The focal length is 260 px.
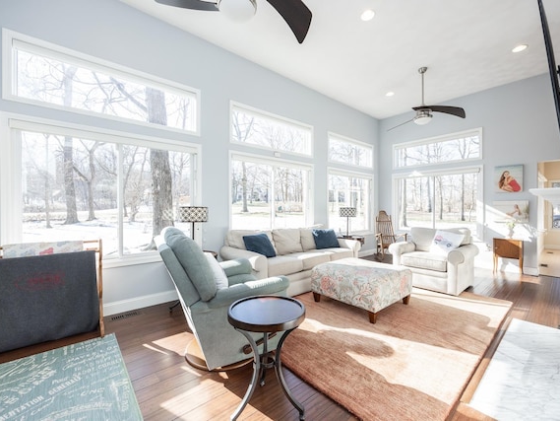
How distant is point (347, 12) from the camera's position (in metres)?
3.25

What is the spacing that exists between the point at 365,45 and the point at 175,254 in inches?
158

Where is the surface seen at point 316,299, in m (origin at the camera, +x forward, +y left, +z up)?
(3.49, -0.49, -1.18)

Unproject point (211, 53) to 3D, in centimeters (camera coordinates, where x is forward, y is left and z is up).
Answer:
(402, 105, 240)

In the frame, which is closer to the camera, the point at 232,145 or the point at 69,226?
the point at 69,226

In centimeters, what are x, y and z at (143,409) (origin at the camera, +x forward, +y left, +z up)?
(168, 87, -126)

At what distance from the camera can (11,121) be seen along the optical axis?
264 cm

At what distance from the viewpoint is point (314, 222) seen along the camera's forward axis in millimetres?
5587

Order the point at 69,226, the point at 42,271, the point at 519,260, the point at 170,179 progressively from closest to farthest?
the point at 42,271 < the point at 69,226 < the point at 170,179 < the point at 519,260

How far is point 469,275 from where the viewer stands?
3953 millimetres

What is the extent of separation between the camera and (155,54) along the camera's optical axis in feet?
11.5

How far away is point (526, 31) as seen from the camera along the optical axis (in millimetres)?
3520

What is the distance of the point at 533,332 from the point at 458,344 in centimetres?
95

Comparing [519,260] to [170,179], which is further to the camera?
[519,260]

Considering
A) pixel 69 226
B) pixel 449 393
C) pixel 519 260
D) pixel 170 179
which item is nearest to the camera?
pixel 449 393

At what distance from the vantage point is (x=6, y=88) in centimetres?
260

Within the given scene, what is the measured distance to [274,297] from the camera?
6.49 ft

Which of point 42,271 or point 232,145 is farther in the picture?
point 232,145

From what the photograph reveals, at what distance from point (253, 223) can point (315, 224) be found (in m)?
1.50

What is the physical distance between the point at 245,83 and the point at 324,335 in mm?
4005

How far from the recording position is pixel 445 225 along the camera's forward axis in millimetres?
6104

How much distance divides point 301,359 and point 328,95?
17.6ft

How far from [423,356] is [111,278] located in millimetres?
3413
